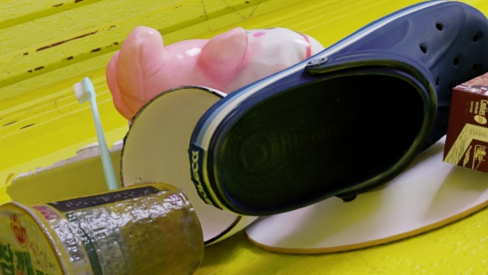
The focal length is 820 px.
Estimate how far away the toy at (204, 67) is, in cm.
73.7
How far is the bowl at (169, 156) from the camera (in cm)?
60.2
